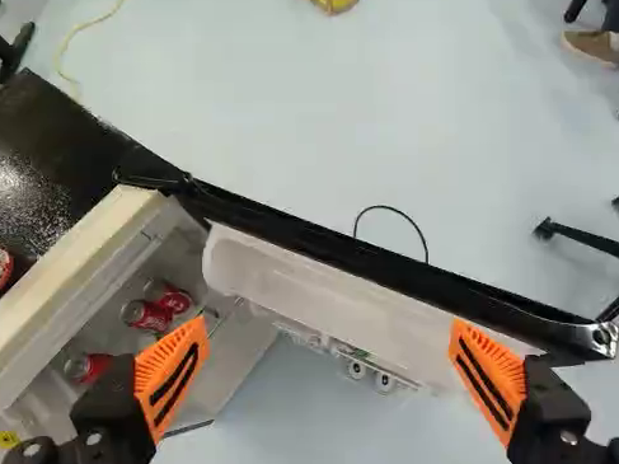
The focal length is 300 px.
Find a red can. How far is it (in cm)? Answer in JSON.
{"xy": [159, 293], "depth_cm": 64.4}
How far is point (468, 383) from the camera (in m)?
0.159
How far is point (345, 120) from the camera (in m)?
1.439
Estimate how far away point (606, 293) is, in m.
1.054
